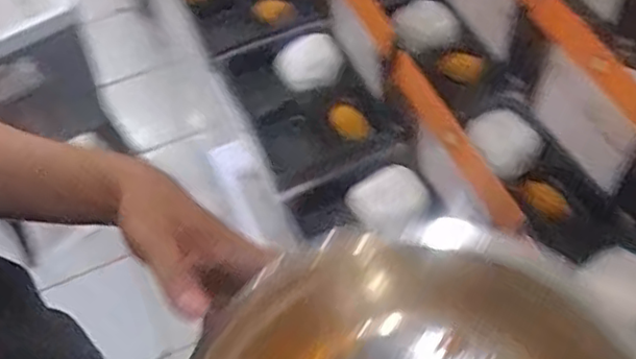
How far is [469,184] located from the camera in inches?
31.03

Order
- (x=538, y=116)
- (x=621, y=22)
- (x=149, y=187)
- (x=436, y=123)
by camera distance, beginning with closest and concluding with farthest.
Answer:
(x=149, y=187), (x=436, y=123), (x=538, y=116), (x=621, y=22)

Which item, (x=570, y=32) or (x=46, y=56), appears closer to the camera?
(x=570, y=32)

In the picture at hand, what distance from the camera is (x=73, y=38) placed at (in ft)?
4.173

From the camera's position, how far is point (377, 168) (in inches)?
33.11

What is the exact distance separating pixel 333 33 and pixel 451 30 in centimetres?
17.4

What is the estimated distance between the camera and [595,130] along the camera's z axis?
2.450 feet

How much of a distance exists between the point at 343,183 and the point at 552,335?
19.85 inches

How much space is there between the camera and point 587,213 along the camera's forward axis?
2.586 ft

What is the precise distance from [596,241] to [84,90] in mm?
951

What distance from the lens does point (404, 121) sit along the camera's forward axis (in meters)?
0.848

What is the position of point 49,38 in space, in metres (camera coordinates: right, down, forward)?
(-0.509, -0.268, 1.275)

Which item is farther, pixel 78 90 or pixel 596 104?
pixel 78 90

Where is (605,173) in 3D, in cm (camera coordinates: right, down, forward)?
(32.2, -0.6, 75.5)

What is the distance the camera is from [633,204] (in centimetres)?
73.2

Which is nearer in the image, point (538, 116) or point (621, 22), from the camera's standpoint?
point (538, 116)

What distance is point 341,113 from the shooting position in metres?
0.894

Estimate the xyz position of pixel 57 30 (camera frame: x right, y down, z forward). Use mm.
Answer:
(-490, -280, 1268)

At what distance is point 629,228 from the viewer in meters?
0.745

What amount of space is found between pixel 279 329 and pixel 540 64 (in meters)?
0.537

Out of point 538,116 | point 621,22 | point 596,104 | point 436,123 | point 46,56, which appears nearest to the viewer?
point 436,123

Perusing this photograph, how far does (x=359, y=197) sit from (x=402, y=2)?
377mm

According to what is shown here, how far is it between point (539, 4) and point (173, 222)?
0.539m
